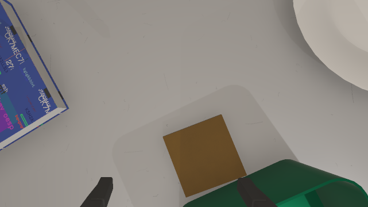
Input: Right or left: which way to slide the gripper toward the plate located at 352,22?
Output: I'd say right.
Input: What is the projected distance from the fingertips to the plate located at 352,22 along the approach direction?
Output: Estimated 12.8 cm.
